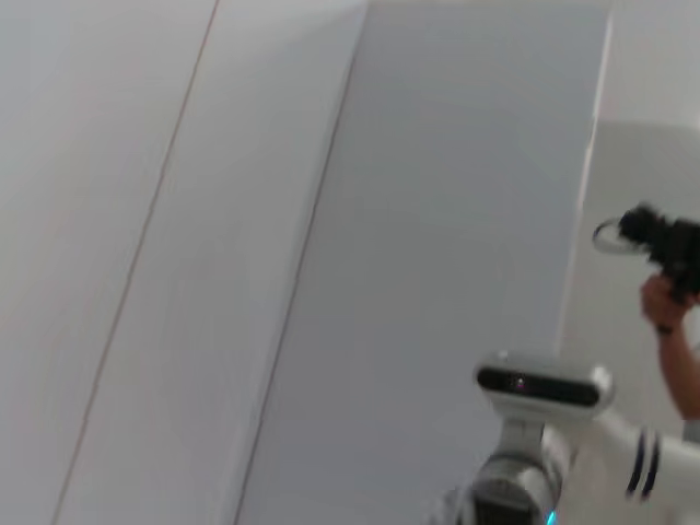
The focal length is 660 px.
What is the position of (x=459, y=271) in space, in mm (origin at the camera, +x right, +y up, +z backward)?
(166, -9, -947)

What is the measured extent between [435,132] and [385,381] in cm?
38.6

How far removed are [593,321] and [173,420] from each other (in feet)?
5.405

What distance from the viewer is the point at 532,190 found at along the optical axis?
3.151 ft

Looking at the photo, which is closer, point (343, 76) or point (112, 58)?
point (112, 58)

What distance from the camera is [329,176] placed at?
1038 millimetres

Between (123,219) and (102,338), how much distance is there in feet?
0.361

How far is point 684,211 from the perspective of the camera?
6.851 ft

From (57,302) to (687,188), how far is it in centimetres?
204.4

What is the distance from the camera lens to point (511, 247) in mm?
942

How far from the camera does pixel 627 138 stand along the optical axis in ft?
7.142

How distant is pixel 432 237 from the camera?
0.970 metres

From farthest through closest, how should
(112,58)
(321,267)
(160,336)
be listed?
(321,267) → (160,336) → (112,58)

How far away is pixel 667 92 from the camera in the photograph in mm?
2181

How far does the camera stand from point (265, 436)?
3.077ft

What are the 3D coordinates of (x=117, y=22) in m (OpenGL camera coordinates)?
(-0.192, 0.207, -0.573)

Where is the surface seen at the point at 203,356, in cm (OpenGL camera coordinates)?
(-16.2, -10.6, -78.0)

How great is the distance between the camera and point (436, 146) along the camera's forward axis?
101.4 cm

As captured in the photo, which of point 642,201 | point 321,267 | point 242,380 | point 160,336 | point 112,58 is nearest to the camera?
point 112,58

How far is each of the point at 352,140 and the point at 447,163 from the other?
15.6 centimetres

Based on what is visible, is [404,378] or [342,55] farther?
[342,55]

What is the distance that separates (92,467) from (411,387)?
1.437ft

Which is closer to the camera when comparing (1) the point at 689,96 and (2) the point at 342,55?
(2) the point at 342,55
